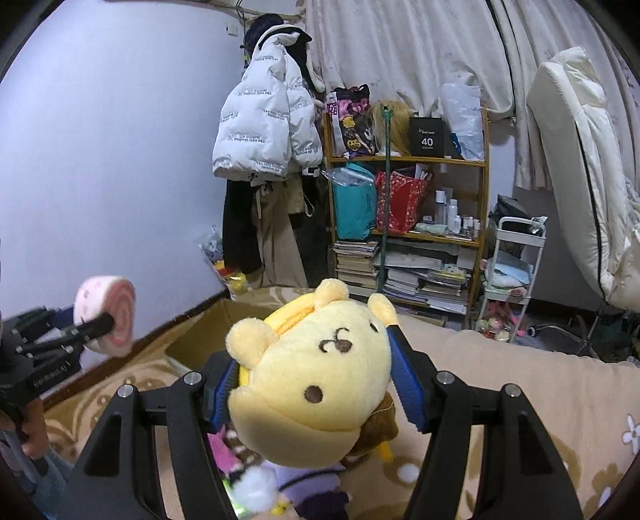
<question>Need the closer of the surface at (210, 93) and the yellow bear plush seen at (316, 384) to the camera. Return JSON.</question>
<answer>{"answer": "yellow bear plush seen at (316, 384)"}</answer>
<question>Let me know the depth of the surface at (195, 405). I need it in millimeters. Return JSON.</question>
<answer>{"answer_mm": 60}</answer>
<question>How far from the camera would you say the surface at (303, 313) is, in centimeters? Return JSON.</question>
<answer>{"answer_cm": 10.4}</answer>
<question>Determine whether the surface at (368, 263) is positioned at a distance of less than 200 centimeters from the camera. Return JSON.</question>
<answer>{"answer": true}</answer>
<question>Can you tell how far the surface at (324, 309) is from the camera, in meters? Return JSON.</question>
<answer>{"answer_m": 0.102}</answer>
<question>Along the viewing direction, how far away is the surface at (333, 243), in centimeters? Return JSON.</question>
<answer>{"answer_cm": 116.2}</answer>
